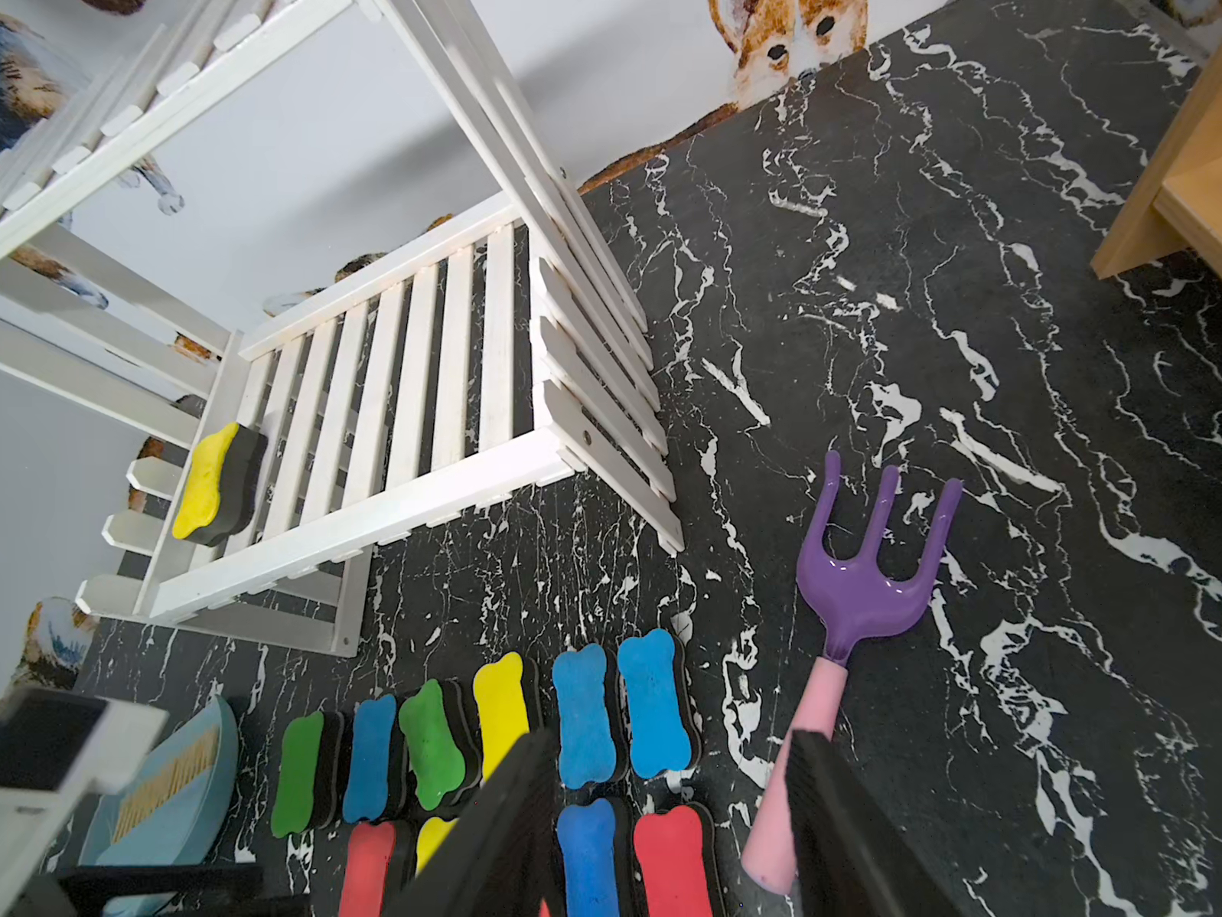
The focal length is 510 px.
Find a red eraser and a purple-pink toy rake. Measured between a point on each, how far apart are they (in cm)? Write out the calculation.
Red eraser: pixel (676, 835), depth ≈ 26.3 cm
Purple-pink toy rake: pixel (865, 605), depth ≈ 28.1 cm
Offset in the image plane ≈ 14.7 cm
Depth offset = 28.1 - 26.3 = 1.8 cm
Distance = √(offset in the image plane² + depth offset²) = √(14.7² + 1.8²) = 14.8 cm
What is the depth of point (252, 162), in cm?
52.3
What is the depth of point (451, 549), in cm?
42.4
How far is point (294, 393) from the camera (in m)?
0.37
